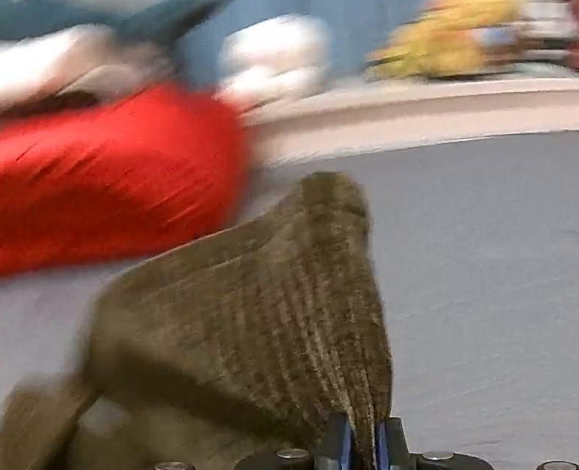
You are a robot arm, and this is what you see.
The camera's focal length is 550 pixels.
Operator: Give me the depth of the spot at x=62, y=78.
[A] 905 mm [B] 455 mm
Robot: [A] 905 mm
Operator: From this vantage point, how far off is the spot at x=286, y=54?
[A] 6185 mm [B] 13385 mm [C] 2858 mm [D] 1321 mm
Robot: [D] 1321 mm
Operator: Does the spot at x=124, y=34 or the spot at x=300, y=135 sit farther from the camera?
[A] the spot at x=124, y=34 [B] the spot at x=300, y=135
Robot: [B] the spot at x=300, y=135
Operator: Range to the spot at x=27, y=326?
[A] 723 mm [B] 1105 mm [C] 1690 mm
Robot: [A] 723 mm
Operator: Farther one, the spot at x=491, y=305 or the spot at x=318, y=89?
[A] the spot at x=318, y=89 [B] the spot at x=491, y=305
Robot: [A] the spot at x=318, y=89
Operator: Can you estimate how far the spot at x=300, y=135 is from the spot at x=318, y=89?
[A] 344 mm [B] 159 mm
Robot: [B] 159 mm
